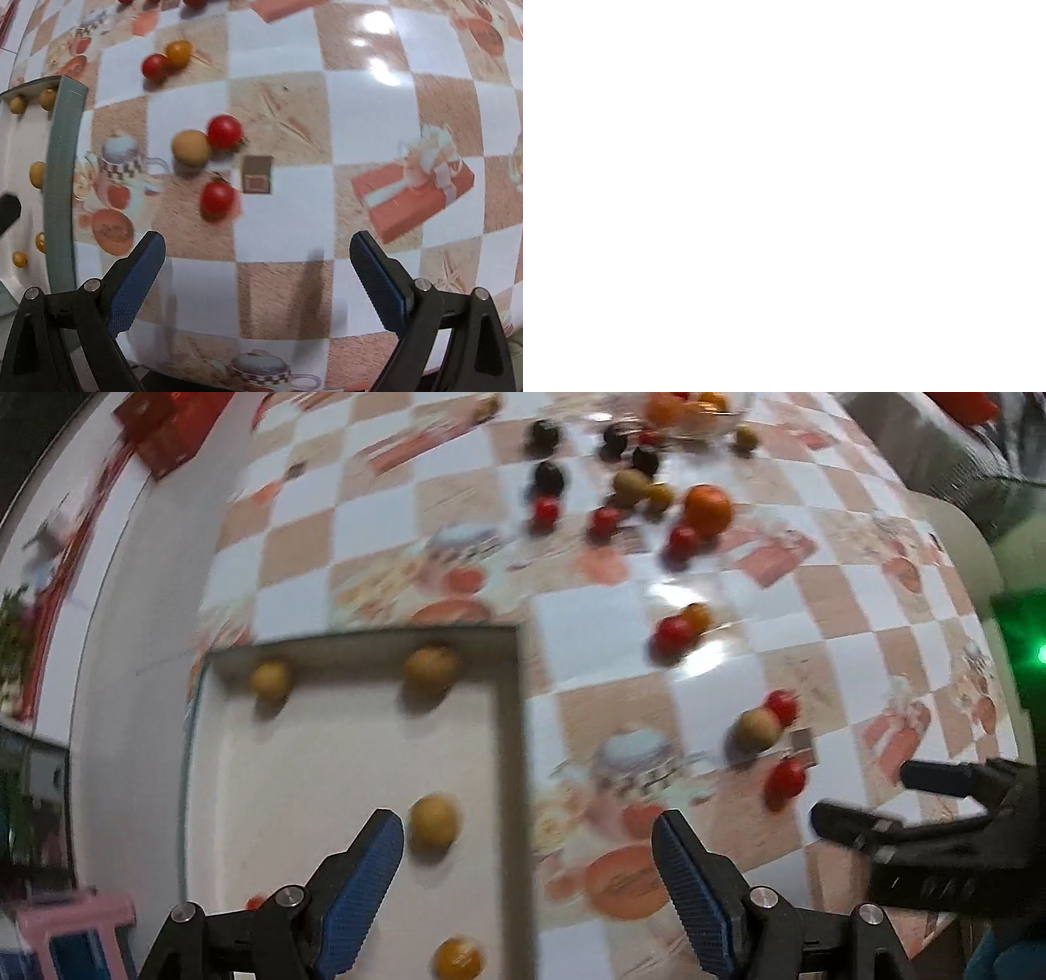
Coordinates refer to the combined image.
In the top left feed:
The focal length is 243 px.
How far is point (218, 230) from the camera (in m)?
0.16
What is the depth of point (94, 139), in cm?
18.2
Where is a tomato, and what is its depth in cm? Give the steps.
Location: (217, 200)
Edges: (200, 195), (236, 204)
Apparent size = √((236 - 200)² + (204 - 195)²) = 37 px
True size ≈ 2.3 cm
Depth = focal length · true size / apparent size = 243 · 2.3 / 37 = 15.1 cm
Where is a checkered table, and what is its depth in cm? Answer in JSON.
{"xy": [282, 103], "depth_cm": 15.5}
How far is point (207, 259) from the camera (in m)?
0.16
